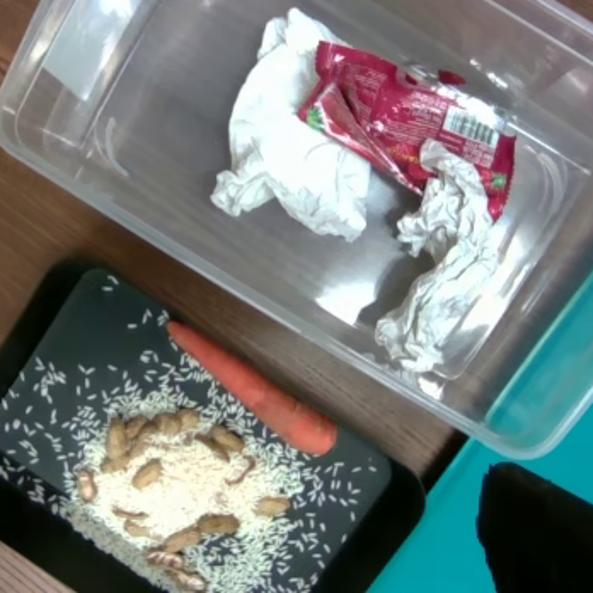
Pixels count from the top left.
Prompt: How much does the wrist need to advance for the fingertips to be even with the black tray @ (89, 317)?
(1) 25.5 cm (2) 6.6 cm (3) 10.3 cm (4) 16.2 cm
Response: (1) 25.5 cm

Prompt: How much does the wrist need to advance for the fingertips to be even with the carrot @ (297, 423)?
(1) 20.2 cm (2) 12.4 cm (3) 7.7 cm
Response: (1) 20.2 cm

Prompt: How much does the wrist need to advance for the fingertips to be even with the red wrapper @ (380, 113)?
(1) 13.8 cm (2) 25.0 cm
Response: (2) 25.0 cm

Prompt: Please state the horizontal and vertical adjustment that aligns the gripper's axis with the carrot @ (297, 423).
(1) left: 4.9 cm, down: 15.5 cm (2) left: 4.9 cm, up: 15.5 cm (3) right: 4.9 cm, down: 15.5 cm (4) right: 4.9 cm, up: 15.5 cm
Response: (3) right: 4.9 cm, down: 15.5 cm

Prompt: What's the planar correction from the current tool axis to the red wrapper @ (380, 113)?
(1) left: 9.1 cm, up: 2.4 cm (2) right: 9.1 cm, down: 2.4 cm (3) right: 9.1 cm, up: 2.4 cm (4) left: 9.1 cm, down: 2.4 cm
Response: (3) right: 9.1 cm, up: 2.4 cm

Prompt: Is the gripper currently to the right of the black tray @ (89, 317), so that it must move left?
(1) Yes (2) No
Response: (1) Yes

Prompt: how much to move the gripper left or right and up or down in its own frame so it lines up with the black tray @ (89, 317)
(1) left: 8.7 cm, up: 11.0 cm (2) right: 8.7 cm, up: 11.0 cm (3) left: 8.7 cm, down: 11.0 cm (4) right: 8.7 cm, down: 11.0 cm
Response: (3) left: 8.7 cm, down: 11.0 cm

